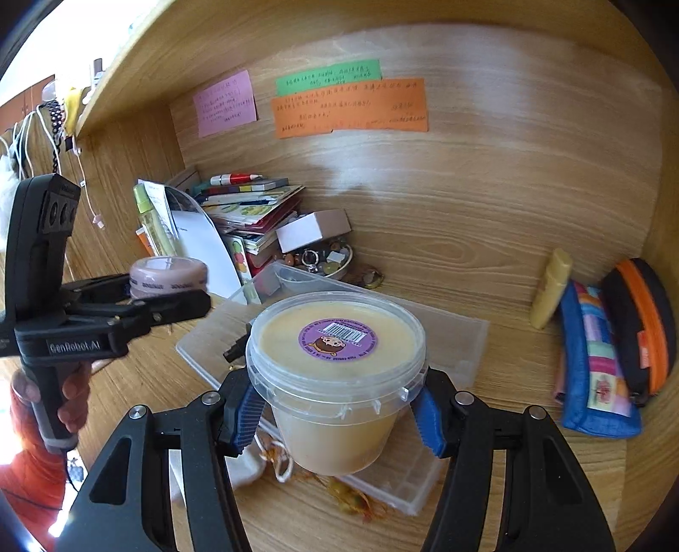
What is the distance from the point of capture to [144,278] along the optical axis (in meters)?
0.132

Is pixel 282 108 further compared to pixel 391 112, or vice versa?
pixel 282 108

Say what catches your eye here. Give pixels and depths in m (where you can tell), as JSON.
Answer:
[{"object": "yellow bottle", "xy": [551, 288], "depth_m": 0.223}, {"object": "black-orange case", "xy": [644, 327]}, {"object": "patchwork pouch", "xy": [594, 360]}, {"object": "clear box", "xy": [458, 343]}]

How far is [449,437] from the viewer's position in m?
0.063

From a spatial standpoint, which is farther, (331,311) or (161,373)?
(161,373)

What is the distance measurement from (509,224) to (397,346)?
265mm

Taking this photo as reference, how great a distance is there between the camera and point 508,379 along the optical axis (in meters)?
0.223

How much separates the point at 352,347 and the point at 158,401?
0.310 m

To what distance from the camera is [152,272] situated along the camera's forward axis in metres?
0.133

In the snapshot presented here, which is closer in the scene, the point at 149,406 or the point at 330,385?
the point at 330,385

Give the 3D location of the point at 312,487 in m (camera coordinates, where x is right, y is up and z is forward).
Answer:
(-0.020, -0.177, 0.174)

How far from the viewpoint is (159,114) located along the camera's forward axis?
350 millimetres

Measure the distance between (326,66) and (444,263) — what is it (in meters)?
0.296

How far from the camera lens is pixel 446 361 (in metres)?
0.249

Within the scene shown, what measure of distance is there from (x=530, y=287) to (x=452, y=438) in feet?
1.046

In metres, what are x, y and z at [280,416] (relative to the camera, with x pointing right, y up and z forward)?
(-0.020, -0.050, 0.087)

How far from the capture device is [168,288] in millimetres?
135

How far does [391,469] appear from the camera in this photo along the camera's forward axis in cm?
17.8
